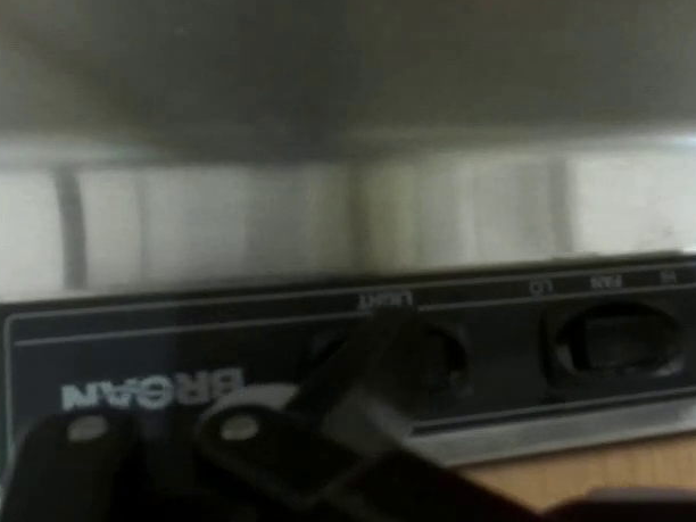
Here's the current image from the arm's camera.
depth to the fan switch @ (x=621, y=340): 16.1 centimetres
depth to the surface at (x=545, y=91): 15.2 centimetres
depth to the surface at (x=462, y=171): 16.3 centimetres
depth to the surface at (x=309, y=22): 12.8 centimetres
